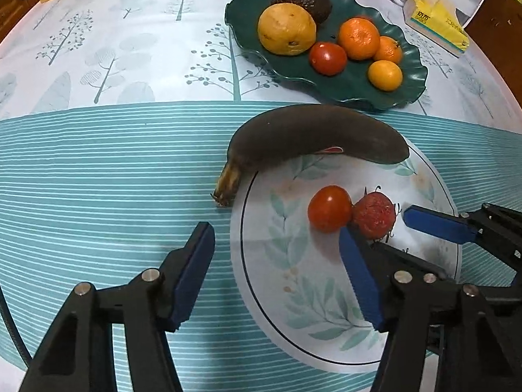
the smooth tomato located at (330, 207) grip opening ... 2.9 centimeters
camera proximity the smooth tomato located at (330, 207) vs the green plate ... the smooth tomato
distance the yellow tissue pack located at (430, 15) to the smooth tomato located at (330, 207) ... 43.2 centimeters
